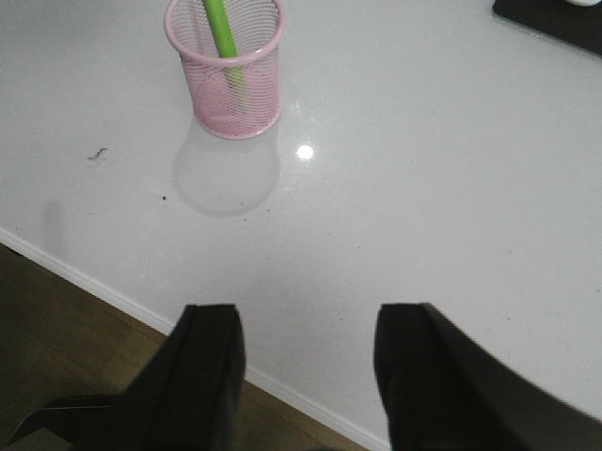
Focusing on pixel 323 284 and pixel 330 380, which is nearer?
pixel 330 380

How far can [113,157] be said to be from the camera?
0.408 m

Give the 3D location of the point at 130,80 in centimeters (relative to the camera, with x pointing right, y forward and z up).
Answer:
(-16.0, 44.5, 12.8)

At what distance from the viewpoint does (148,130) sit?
1.380 feet

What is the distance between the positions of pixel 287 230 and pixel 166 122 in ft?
0.505

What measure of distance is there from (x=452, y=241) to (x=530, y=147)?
0.408ft

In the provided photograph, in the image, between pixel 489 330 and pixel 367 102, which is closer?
pixel 489 330

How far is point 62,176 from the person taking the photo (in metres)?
0.398

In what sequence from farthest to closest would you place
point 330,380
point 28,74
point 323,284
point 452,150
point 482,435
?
point 28,74
point 452,150
point 323,284
point 330,380
point 482,435

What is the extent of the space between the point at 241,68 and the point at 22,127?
223 millimetres

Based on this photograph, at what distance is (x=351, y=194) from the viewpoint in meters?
0.397

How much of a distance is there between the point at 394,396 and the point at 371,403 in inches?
9.87

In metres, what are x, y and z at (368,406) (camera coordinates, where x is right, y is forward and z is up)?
(0.049, 0.324, -0.133)

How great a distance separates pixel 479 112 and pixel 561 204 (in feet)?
0.361

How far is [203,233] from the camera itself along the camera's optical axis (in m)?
0.378

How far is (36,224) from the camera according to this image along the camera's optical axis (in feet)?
1.242

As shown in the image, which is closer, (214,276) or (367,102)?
(214,276)

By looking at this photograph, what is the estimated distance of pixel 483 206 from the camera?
394 millimetres

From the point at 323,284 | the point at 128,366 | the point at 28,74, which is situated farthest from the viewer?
the point at 128,366

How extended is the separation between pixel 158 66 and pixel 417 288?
1.045ft

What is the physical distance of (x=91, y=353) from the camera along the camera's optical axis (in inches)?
42.47

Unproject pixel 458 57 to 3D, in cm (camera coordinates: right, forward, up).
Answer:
(16.0, 46.6, 15.7)

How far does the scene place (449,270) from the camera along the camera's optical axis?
1.209 ft
